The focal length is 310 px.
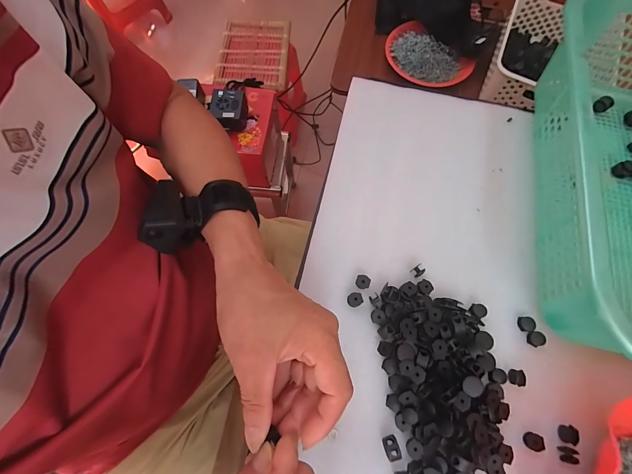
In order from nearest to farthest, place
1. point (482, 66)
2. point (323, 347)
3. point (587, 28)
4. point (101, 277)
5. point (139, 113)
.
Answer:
1. point (323, 347)
2. point (101, 277)
3. point (139, 113)
4. point (587, 28)
5. point (482, 66)

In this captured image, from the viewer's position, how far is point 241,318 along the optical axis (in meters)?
0.209

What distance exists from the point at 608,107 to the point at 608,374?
1.049 ft

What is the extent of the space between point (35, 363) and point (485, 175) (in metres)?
0.442

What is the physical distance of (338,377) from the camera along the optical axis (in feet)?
0.646

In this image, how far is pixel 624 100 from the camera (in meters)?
0.388

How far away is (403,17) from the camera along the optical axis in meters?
0.702

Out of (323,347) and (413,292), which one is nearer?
(323,347)

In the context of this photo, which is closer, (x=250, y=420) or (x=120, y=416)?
(x=250, y=420)

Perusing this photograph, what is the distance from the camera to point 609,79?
38.2 centimetres

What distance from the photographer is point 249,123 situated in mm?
732

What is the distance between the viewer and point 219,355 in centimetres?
39.6

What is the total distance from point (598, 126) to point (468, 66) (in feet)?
1.331

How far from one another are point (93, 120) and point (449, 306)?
1.107ft

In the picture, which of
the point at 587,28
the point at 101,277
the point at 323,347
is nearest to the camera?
the point at 323,347

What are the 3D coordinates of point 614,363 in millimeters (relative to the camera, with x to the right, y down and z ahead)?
(254, 107, 261)

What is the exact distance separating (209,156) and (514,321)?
1.085 ft

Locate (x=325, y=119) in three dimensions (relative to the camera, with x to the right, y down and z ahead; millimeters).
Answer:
(39, -474, 1236)

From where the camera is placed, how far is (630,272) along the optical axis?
1.012ft

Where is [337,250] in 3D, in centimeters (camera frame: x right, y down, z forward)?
(2.2, 1.4, 31.5)

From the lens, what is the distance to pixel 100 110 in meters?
0.246

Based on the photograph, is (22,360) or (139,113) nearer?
(22,360)

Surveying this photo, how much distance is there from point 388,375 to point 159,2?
186.6 cm
